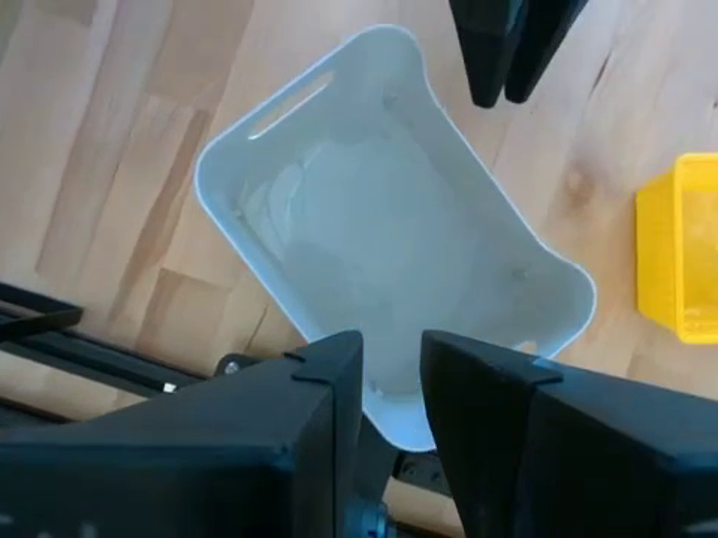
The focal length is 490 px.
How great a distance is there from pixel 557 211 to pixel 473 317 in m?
0.099

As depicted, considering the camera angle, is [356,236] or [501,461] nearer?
[501,461]

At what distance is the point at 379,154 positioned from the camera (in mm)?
335

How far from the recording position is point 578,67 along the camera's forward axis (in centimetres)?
35.7

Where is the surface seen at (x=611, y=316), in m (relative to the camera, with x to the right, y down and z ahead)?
(0.185, 0.034, 0.357)

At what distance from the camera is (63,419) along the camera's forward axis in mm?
298

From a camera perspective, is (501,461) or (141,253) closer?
(501,461)

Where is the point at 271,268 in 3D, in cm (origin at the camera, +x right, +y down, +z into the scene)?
(-5.6, -0.1, 30.9)

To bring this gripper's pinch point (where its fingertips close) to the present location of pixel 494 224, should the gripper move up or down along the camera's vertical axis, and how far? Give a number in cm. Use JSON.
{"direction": "up", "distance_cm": 5.0}

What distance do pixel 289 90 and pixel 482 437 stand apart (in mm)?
214

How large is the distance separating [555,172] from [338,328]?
192mm

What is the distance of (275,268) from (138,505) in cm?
28.4

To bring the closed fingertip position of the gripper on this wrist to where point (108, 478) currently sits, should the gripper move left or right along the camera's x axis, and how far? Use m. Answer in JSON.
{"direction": "left", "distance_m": 0.026}

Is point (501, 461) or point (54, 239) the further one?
point (54, 239)

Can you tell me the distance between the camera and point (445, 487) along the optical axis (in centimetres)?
31.5

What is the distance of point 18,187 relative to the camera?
0.302 m

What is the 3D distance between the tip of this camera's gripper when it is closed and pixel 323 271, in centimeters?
22.0

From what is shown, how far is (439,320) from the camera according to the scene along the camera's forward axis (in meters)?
0.338

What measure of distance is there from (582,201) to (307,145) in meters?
0.203

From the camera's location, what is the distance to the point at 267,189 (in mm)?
324

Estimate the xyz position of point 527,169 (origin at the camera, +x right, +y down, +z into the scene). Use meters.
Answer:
(0.121, -0.071, 0.350)

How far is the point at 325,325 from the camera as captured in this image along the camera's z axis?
0.326 m

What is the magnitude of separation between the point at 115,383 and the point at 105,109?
0.176 meters

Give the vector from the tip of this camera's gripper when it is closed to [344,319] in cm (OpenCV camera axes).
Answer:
(-1.7, 1.4, 21.9)

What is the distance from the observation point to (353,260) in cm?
33.0
